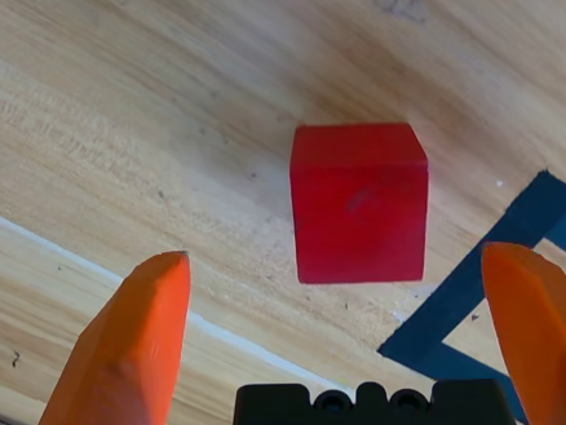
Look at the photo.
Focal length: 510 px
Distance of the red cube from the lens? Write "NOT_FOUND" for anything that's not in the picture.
Depth: 147 mm.
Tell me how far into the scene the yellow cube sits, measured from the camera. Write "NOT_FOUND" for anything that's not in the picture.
NOT_FOUND
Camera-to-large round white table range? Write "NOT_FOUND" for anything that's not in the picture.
NOT_FOUND
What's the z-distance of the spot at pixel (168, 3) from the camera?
The spot at pixel (168, 3) sits about 167 mm away.
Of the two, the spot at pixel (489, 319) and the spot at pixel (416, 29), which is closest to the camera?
Closer: the spot at pixel (416, 29)
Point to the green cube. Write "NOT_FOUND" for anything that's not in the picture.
NOT_FOUND
